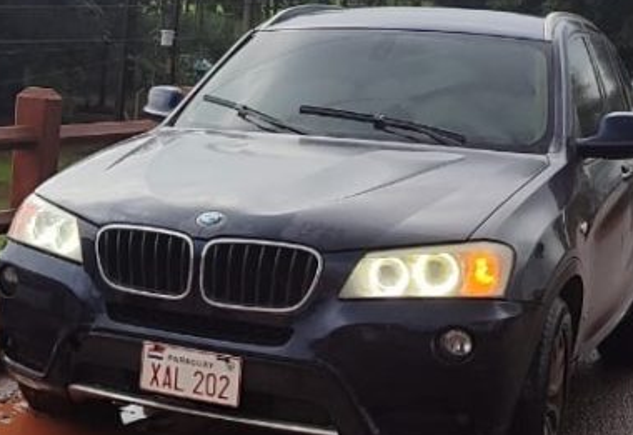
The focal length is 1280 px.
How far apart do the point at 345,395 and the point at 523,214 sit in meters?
0.90

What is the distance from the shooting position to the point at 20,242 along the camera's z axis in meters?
4.51

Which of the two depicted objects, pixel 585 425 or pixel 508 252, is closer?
pixel 508 252

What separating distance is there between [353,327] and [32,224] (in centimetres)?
131

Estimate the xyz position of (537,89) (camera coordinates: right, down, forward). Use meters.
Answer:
(0.92, -0.53, 5.37)

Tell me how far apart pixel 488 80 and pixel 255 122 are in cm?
99

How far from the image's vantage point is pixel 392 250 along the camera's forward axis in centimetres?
402

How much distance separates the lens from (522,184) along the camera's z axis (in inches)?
180

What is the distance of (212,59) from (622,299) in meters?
56.5

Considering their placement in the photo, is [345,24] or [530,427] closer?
[530,427]

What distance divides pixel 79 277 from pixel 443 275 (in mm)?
1205

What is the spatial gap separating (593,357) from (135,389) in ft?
12.0

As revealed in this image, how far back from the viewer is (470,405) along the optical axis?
4.01 metres

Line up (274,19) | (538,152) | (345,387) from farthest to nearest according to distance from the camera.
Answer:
(274,19), (538,152), (345,387)

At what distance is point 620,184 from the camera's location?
5866 millimetres

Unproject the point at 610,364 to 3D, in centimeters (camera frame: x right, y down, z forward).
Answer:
(159, 79, 704)

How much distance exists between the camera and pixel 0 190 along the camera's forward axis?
43.5m

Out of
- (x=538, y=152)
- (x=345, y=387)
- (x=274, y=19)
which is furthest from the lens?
(x=274, y=19)

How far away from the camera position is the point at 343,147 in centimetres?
493

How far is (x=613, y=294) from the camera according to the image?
5.75 meters

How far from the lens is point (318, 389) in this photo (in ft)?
13.0

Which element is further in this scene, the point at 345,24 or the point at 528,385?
the point at 345,24

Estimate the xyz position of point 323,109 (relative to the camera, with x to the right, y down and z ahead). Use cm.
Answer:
(3, -45, 533)
